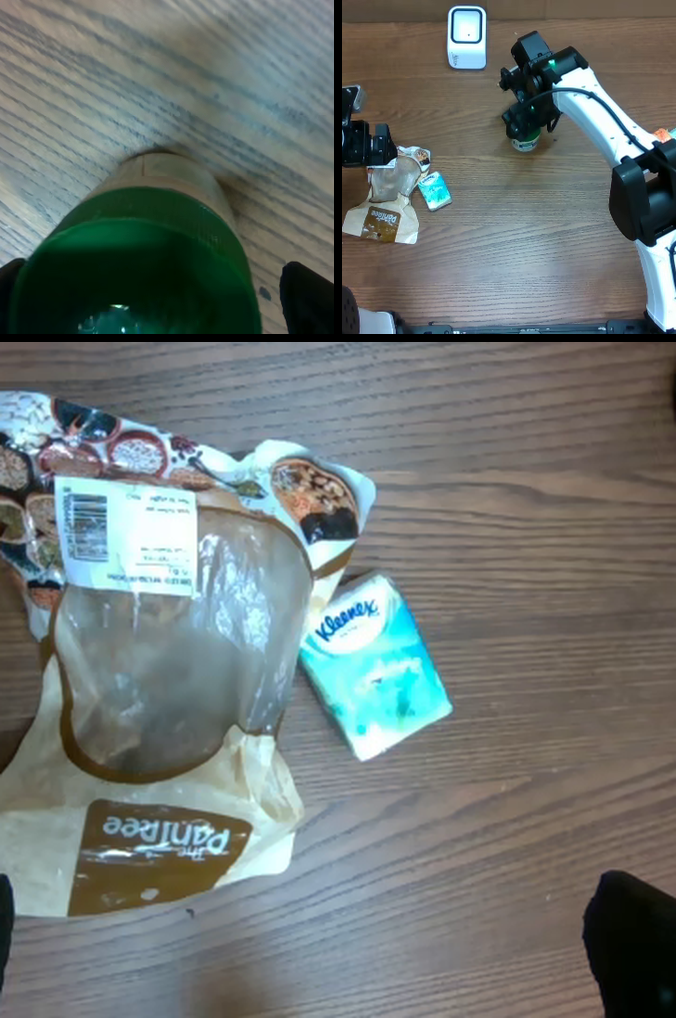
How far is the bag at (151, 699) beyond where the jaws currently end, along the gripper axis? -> Approx. 0.15 m.
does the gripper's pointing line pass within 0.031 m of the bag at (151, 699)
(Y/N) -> N
